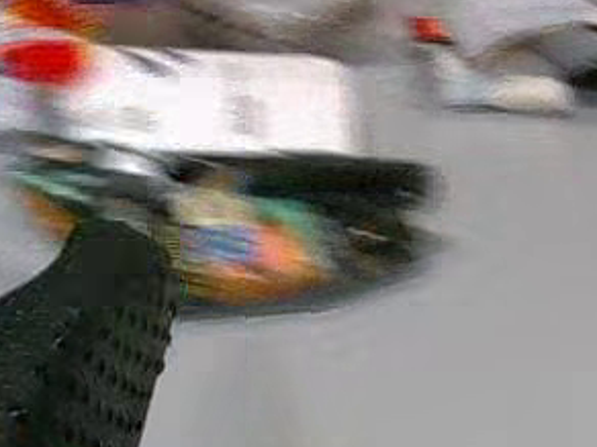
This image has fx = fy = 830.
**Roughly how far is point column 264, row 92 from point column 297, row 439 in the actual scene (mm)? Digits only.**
166

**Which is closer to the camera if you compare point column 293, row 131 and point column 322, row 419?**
point column 322, row 419

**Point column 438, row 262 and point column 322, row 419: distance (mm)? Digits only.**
86

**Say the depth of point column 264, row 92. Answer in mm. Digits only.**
335

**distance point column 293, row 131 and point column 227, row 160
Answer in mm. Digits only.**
58

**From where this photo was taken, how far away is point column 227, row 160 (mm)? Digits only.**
267

